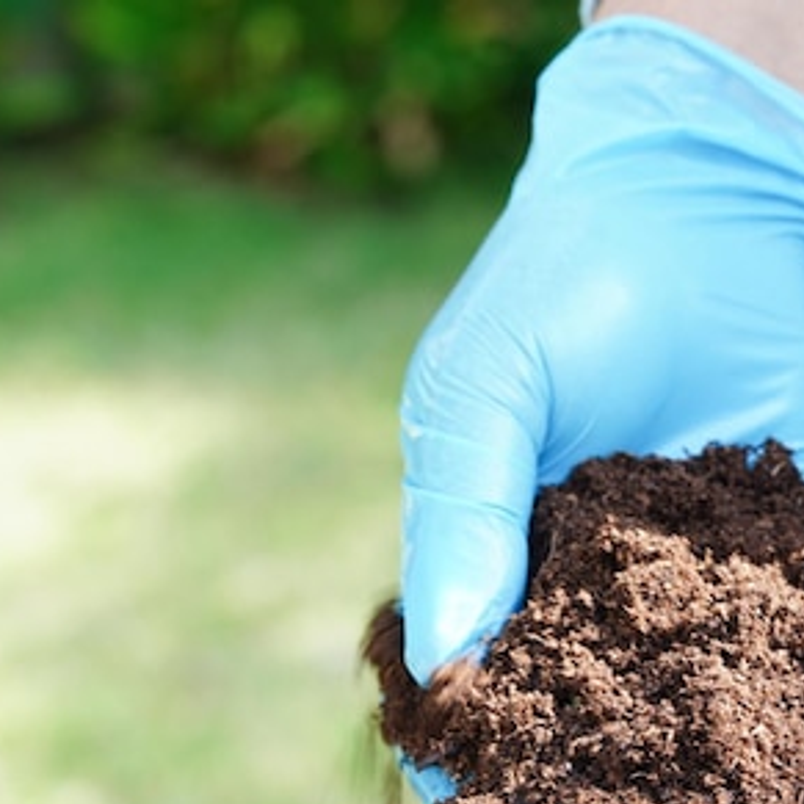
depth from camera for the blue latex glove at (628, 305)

66.3 centimetres

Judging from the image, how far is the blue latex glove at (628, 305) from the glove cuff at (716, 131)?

5.2 centimetres

